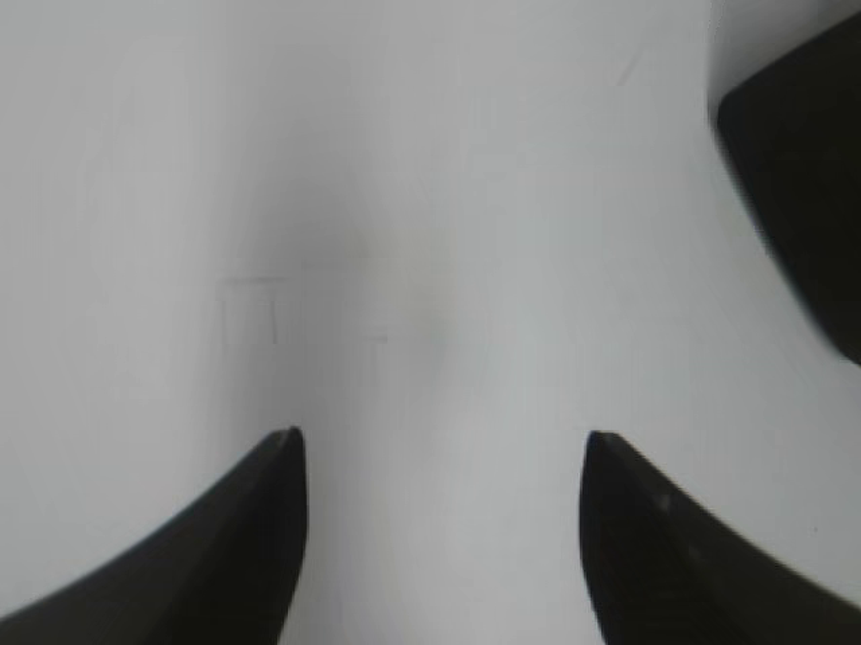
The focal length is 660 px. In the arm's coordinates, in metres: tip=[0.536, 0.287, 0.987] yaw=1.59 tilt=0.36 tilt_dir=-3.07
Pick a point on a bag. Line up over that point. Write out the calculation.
Bag: at (799, 175)
Going straight down, the gripper lands at: (448, 368)
Error right in the image ≈ 0.170 m
Error up in the image ≈ 0.098 m
Image right, in the arm's axes = (cos(yaw), sin(yaw)) = (cos(1.59), sin(1.59)) = (-0.019, 1.000)
Image up, in the arm's axes = (-sin(yaw), cos(yaw)) = (-1.000, -0.019)
Move = error right · image right + error up · image up = 0.170 · (-0.019, 1.000) + 0.098 · (-1.000, -0.019) = (-0.101, 0.168) m
New position = tip + move = (0.536, 0.287) + (-0.101, 0.168) = (0.435, 0.455) m
Length of the move = √((-0.101)² + 0.168²) = 0.196 m
Lined up before the move (within 0.02 m)? 0.196 ≥ 0.02, so no
